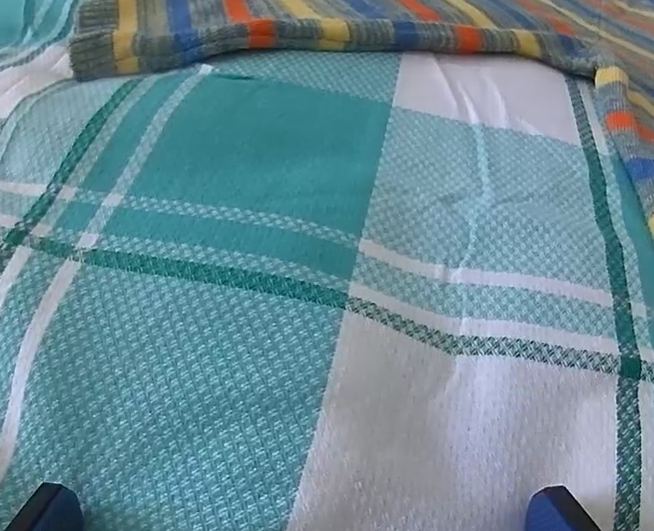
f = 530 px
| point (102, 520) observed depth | 90 millimetres |
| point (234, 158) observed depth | 159 millimetres |
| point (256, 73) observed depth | 193 millimetres |
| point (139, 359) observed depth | 114 millimetres |
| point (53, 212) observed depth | 142 millimetres |
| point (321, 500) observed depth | 97 millimetres |
